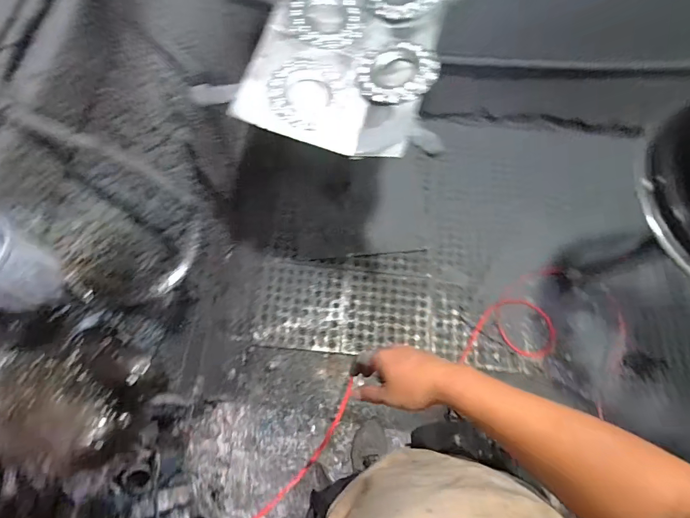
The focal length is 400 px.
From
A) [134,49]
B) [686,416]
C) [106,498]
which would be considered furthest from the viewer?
[686,416]

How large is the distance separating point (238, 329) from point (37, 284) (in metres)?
0.995

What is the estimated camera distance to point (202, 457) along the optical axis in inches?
49.88

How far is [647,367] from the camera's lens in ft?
4.281

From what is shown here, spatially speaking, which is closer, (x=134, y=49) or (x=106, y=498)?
(x=134, y=49)

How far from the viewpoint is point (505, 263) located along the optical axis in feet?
5.146

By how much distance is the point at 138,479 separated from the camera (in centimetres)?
104.4

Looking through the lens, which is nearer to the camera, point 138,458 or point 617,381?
point 138,458

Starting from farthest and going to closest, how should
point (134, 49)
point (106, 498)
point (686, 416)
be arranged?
point (686, 416) > point (106, 498) > point (134, 49)

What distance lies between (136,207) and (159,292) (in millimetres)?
177

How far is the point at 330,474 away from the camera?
1251 mm

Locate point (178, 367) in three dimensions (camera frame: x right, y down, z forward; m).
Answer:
(-0.473, 0.309, 1.133)

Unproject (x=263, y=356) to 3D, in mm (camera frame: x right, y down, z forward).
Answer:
(-281, 335, 1373)

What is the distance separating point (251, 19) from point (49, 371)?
1.071 m

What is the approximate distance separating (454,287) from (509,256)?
0.292 m

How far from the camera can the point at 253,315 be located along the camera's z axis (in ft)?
4.629

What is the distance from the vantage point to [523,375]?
1343mm

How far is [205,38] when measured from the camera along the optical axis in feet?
3.473

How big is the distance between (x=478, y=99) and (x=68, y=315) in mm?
1443

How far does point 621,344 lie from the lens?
133.3 cm

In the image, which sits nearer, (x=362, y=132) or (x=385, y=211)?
(x=362, y=132)

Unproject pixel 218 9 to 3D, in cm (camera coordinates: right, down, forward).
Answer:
(-34.5, -68.1, 105.7)

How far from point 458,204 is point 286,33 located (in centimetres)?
95.0
